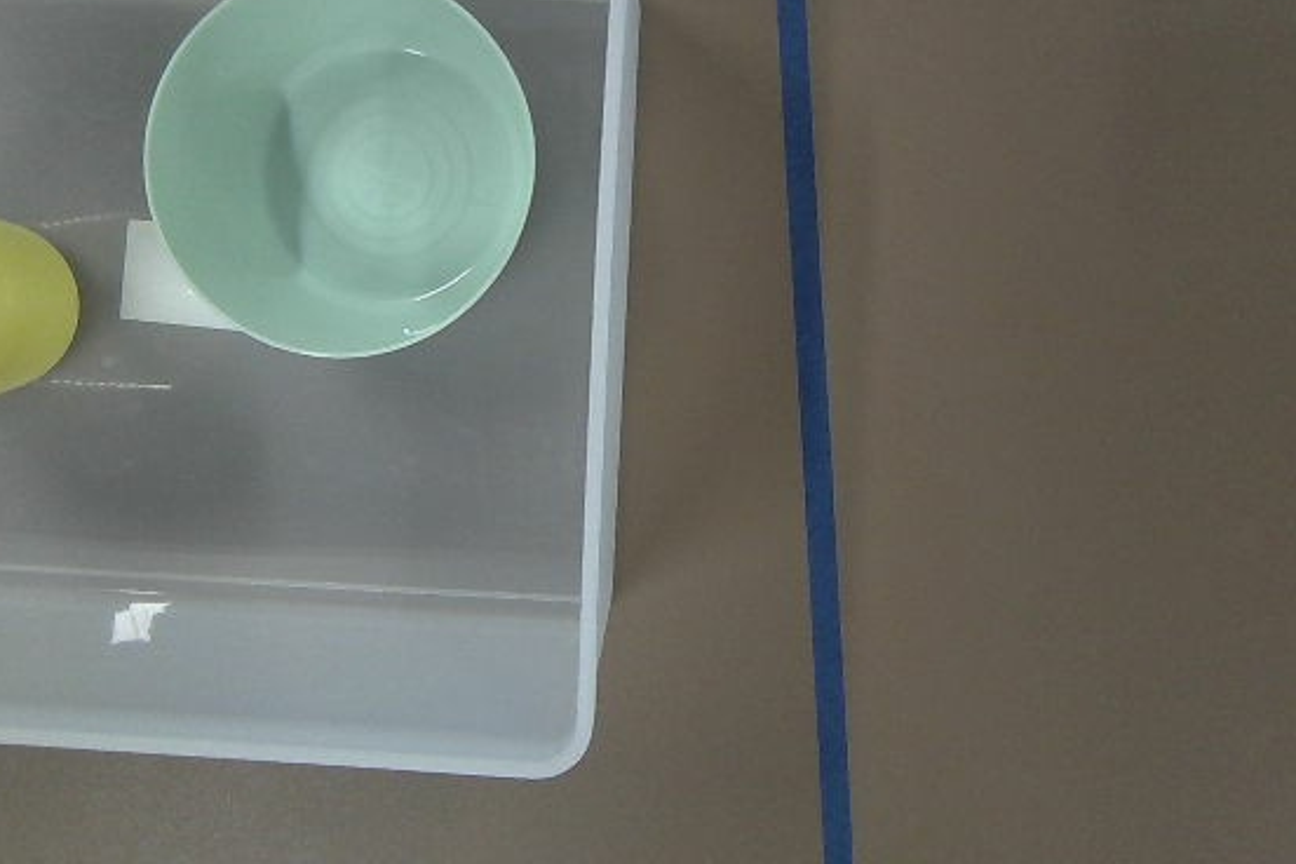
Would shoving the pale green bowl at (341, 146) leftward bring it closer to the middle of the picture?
No.
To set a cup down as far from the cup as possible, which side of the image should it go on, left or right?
Right.
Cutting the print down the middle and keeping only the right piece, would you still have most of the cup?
No.
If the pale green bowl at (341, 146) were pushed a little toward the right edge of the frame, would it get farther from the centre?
No.
